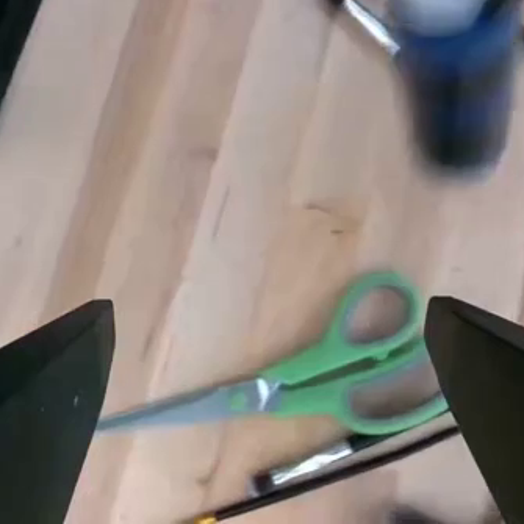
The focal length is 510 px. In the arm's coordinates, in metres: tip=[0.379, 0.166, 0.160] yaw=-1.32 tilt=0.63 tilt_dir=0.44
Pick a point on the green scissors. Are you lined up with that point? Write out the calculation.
Green scissors: at (280, 393)
Where the gripper would land if lowered straight down: (298, 354)
Gap right in the image: about -0.009 m
Gap up in the image: about -0.019 m
Image right, in the arm's axes = (cos(yaw), sin(yaw)) = (cos(-1.32), sin(-1.32)) = (0.248, -0.969)
Image up, in the arm's axes = (-sin(yaw), cos(yaw)) = (0.969, 0.248)
Move = gap right * image right + gap up * image up = -0.009 * (0.248, -0.969) + (-0.019) * (0.969, 0.248) = (-0.021, 0.004) m
New position = tip + move = (0.379, 0.166) + (-0.021, 0.004) = (0.358, 0.170) m
Length of the move = sqrt((-0.021)^2 + 0.004^2) = 0.021 m
Lined up (within 0.02 m)? 0.021 >= 0.02, so no
